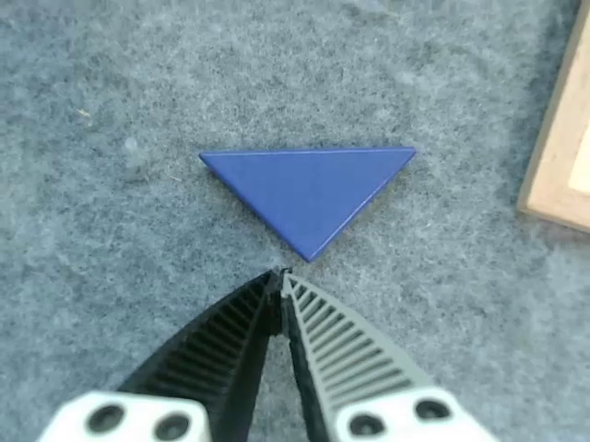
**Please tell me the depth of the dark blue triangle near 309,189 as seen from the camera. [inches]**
4.5 inches

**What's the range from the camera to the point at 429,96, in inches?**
5.0 inches

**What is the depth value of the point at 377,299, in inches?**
4.9 inches

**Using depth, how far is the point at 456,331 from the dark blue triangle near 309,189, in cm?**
6.1 centimetres

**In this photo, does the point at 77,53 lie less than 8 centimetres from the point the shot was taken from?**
no

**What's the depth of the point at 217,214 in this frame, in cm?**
12.8 centimetres

